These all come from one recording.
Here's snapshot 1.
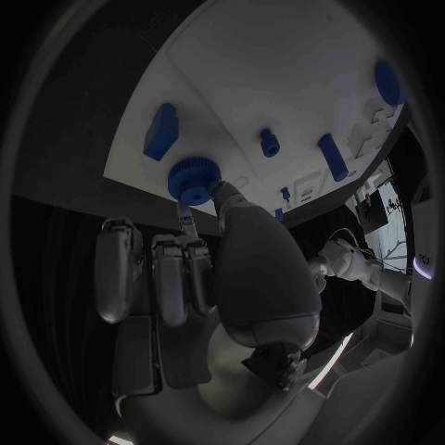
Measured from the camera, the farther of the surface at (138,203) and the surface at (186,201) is the surface at (138,203).
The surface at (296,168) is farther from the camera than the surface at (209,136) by 4 cm.
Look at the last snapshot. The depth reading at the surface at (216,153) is 11 cm.
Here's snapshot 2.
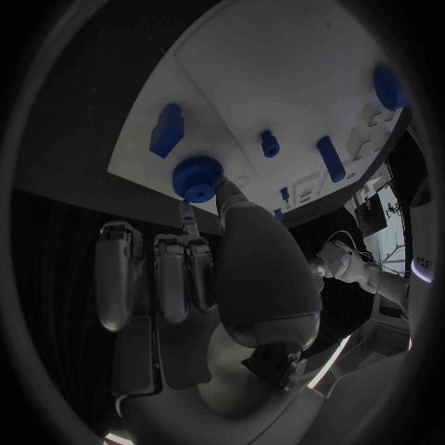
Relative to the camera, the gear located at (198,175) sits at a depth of 12 cm.
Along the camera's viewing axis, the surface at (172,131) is 6 cm out.
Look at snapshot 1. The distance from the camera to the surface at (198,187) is 12 cm.
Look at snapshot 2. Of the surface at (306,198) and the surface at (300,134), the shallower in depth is the surface at (300,134).
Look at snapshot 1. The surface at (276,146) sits 8 cm from the camera.
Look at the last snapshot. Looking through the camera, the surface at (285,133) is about 9 cm away.
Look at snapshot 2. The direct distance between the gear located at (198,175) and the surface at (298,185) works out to 18 cm.
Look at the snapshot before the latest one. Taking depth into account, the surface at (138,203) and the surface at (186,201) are 8 cm apart.
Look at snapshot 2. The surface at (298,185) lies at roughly 19 cm from the camera.
